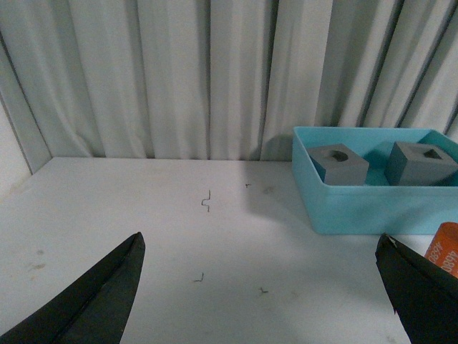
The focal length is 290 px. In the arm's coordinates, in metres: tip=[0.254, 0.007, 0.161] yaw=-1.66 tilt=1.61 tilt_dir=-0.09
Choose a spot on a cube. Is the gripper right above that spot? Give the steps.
Cube: at (339, 166)
Going straight down, the gripper lands: below the image
Offset right in the image: about 0.189 m
Offset up in the image: about 0.365 m
Image right, in the arm's axes = (cos(yaw), sin(yaw)) = (cos(-1.66), sin(-1.66)) = (-0.089, -0.996)
Image up, in the arm's axes = (-sin(yaw), cos(yaw)) = (0.996, -0.089)
Move = offset right * image right + offset up * image up = 0.189 * (-0.089, -0.996) + 0.365 * (0.996, -0.089) = (0.347, -0.221) m
Goal = tip + move = (0.254, 0.007) + (0.347, -0.221) = (0.601, -0.214) m
Distance to move = sqrt(0.347^2 + (-0.221)^2) = 0.411 m
Lined up (within 0.02 m)? 0.411 >= 0.02, so no
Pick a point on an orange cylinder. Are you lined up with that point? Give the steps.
Orange cylinder: at (442, 250)
Going straight down, the gripper lands: below the image
Offset right in the image: about 0.276 m
Offset up in the image: about 0.200 m
Image right, in the arm's axes = (cos(yaw), sin(yaw)) = (cos(-1.66), sin(-1.66)) = (-0.089, -0.996)
Image up, in the arm's axes = (-sin(yaw), cos(yaw)) = (0.996, -0.089)
Move = offset right * image right + offset up * image up = 0.276 * (-0.089, -0.996) + 0.200 * (0.996, -0.089) = (0.175, -0.293) m
Goal = tip + move = (0.254, 0.007) + (0.175, -0.293) = (0.429, -0.286) m
Distance to move = sqrt(0.175^2 + (-0.293)^2) = 0.341 m
Lined up (within 0.02 m)? 0.341 >= 0.02, so no
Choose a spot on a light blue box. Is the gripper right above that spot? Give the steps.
Light blue box: at (399, 213)
Going straight down, the gripper lands: below the image
Offset right in the image: about 0.268 m
Offset up in the image: about 0.289 m
Image right, in the arm's axes = (cos(yaw), sin(yaw)) = (cos(-1.66), sin(-1.66)) = (-0.089, -0.996)
Image up, in the arm's axes = (-sin(yaw), cos(yaw)) = (0.996, -0.089)
Move = offset right * image right + offset up * image up = 0.268 * (-0.089, -0.996) + 0.289 * (0.996, -0.089) = (0.264, -0.293) m
Goal = tip + move = (0.254, 0.007) + (0.264, -0.293) = (0.518, -0.286) m
Distance to move = sqrt(0.264^2 + (-0.293)^2) = 0.394 m
Lined up (within 0.02 m)? 0.394 >= 0.02, so no
